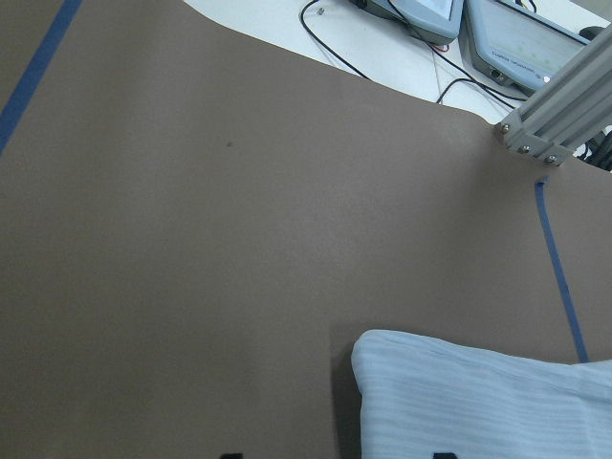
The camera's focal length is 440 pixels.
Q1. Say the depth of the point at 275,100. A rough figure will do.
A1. Around 33 centimetres

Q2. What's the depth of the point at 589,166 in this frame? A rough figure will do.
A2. Around 46 centimetres

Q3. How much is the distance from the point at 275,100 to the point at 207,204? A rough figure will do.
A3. Around 11 centimetres

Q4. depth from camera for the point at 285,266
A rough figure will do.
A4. Around 26 centimetres

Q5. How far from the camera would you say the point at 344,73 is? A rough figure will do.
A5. Around 38 centimetres

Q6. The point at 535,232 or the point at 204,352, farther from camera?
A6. The point at 535,232

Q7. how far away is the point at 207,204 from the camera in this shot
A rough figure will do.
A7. Around 26 centimetres

